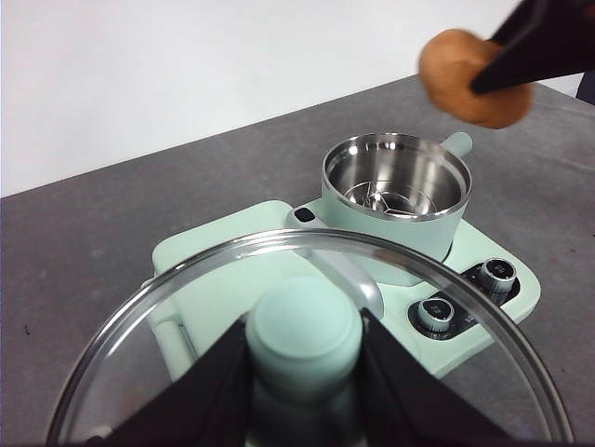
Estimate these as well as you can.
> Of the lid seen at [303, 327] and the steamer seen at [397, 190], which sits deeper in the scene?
It would be the steamer.
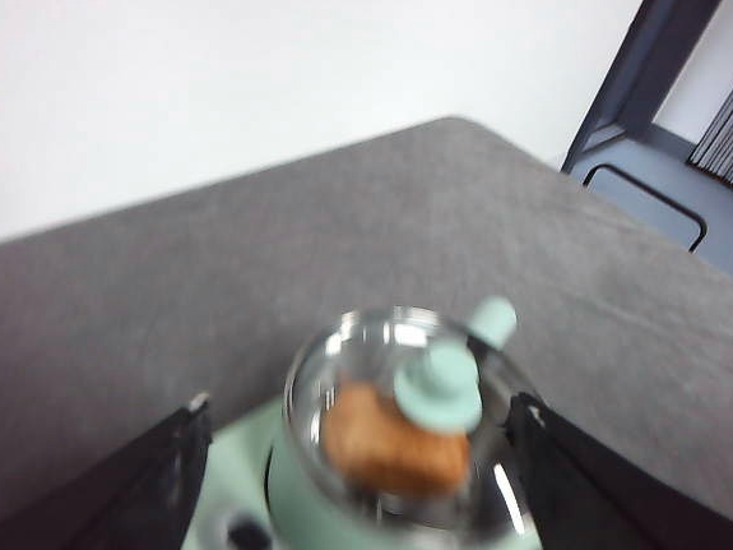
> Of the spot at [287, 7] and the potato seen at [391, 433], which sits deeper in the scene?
It would be the spot at [287, 7].
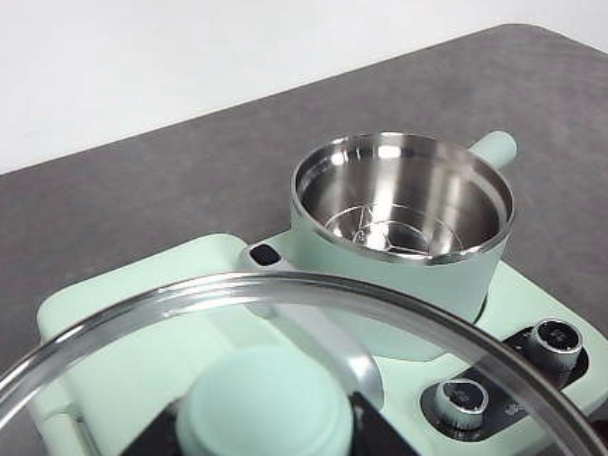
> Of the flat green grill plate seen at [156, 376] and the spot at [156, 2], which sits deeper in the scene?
It would be the spot at [156, 2].
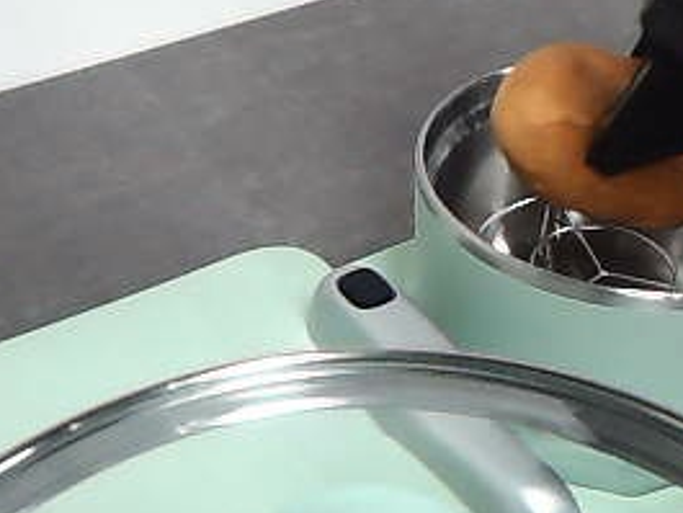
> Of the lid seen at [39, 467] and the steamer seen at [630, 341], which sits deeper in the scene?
It would be the steamer.
